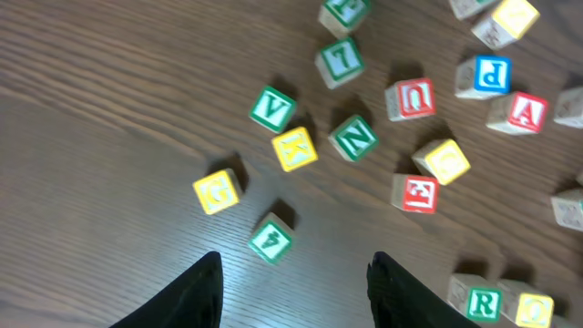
**What's the camera's distance to the yellow-topped cube located at (292,144)? No need to be exact.**
10 in

**Tell me whether the jaws would still fall short of the green-framed cube located at (271,112) once pushed 10 in along their axis. Return a boolean.**
false

**To center the gripper on the green-framed cube located at (271,112), go left or right?**
left

